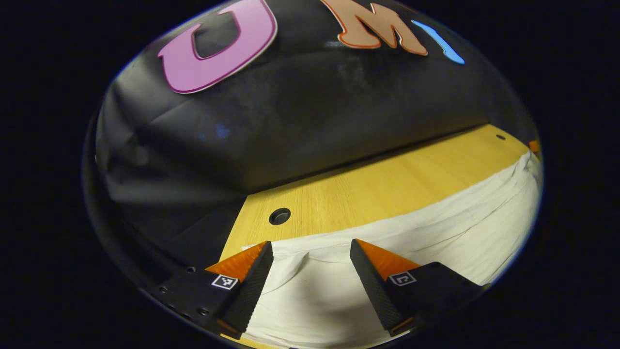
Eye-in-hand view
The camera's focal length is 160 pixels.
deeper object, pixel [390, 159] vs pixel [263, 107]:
Pixel [390, 159]
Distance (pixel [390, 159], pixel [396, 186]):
125mm
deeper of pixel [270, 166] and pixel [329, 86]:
Pixel [270, 166]
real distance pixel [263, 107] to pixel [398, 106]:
320mm
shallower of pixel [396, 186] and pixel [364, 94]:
Pixel [364, 94]
